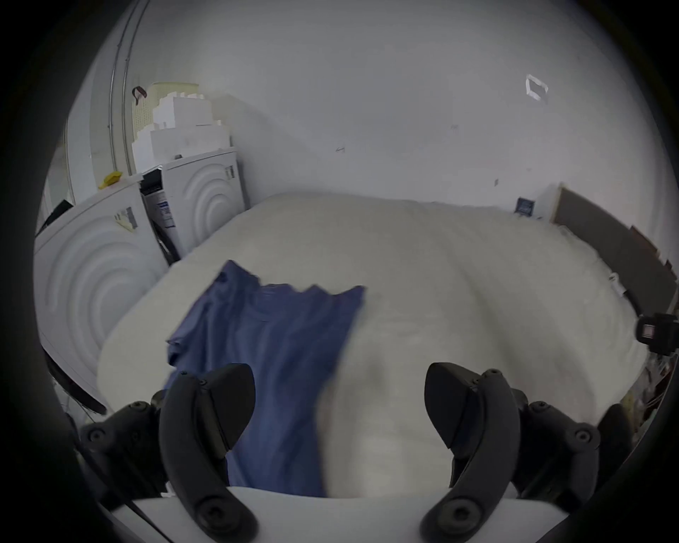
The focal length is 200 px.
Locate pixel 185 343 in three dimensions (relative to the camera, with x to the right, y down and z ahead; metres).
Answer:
(-0.262, 0.121, 0.262)

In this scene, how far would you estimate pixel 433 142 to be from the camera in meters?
0.890

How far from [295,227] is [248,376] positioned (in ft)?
2.032

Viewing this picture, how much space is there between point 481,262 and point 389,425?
49.0 cm

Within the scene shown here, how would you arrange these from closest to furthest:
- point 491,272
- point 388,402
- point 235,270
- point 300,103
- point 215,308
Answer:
point 388,402 → point 215,308 → point 235,270 → point 491,272 → point 300,103

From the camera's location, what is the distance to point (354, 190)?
111.9cm

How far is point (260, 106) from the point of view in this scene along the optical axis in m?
0.852

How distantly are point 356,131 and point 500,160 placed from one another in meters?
0.908

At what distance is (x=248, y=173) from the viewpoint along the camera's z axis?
3.633 feet

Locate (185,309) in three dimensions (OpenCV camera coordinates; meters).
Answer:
(-0.350, 0.085, 0.361)

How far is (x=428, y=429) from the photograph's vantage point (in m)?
0.191

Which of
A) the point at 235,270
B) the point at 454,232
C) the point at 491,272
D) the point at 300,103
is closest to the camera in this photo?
the point at 235,270

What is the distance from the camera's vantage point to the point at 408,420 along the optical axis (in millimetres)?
205

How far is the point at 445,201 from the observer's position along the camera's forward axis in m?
1.071

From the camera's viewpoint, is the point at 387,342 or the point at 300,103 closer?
the point at 387,342

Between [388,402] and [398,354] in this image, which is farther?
[398,354]

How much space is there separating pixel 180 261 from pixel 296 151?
34.47 inches

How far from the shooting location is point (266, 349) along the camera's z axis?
0.924 ft

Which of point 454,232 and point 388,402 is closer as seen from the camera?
point 388,402

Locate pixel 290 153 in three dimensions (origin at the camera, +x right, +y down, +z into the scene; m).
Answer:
(-0.288, -0.698, 1.024)

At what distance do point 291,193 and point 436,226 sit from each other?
0.813 meters

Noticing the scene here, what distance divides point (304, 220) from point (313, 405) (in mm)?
621

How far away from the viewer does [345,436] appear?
196mm
